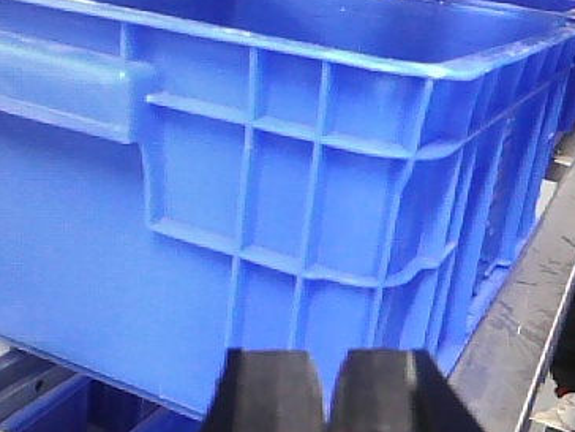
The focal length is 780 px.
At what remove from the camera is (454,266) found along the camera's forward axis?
349 millimetres

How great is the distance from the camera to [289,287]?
281 mm

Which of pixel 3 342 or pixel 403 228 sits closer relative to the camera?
pixel 403 228

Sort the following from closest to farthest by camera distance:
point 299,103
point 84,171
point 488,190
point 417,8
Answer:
1. point 299,103
2. point 84,171
3. point 488,190
4. point 417,8

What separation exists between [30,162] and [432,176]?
15.9 centimetres

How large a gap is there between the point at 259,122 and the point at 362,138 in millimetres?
35

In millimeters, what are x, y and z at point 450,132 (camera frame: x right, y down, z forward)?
(57, -29, 270)

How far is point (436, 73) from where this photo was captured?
24.1 centimetres

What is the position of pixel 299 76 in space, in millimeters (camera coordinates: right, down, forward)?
(4, -45, 254)

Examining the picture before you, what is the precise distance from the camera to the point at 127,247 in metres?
0.306

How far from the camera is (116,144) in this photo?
291 mm

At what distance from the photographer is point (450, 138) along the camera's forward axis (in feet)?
0.885

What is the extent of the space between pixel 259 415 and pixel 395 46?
58.6 centimetres

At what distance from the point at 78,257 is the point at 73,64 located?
8.3 centimetres

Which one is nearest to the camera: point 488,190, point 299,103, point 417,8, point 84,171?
point 299,103

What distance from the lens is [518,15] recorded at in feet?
1.966

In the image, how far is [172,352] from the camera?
31.2 cm

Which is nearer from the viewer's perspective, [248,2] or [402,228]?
[402,228]

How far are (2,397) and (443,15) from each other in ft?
1.404

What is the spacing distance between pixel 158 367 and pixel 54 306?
2.13 inches

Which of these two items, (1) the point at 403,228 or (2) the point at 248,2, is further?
(2) the point at 248,2

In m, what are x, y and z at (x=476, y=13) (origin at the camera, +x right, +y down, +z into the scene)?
(0.149, -0.160, 0.609)

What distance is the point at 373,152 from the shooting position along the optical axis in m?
0.250
